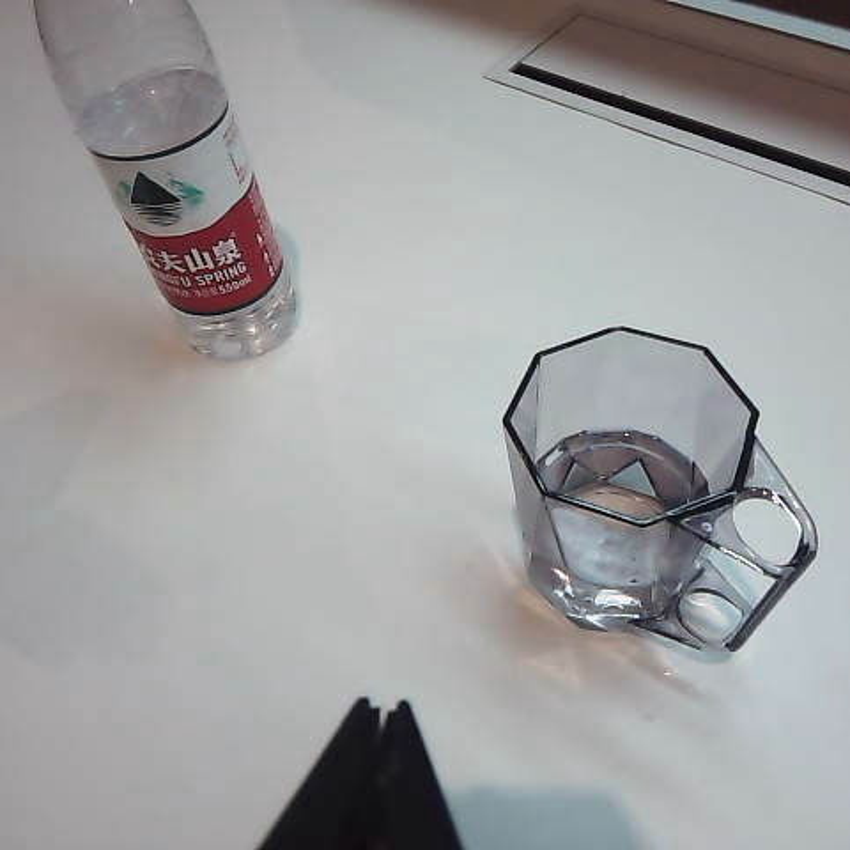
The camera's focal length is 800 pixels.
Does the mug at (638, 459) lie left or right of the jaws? The answer is right.
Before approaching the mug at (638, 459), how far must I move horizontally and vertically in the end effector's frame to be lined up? It's 0.078m to the right and 0.105m down.
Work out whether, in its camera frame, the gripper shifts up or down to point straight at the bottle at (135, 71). Up from the camera's view.
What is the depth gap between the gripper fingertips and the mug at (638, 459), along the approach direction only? The mug at (638, 459) is 0.215m ahead.
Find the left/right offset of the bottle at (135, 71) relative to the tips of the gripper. 0.117m to the left, roughly.
